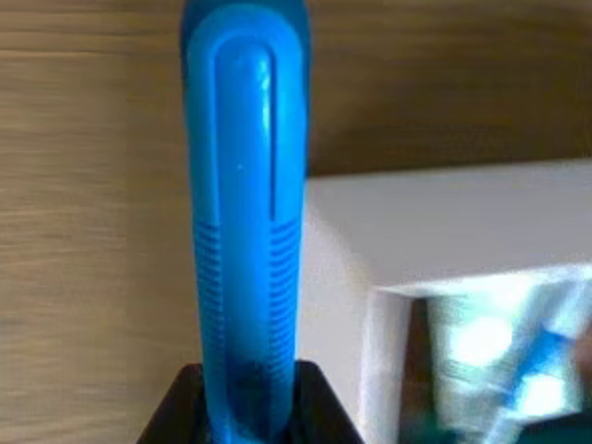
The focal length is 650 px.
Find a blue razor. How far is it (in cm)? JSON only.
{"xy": [243, 33], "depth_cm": 5.4}
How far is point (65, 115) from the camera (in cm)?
21.6
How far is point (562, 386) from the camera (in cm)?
24.3
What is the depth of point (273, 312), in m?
0.070
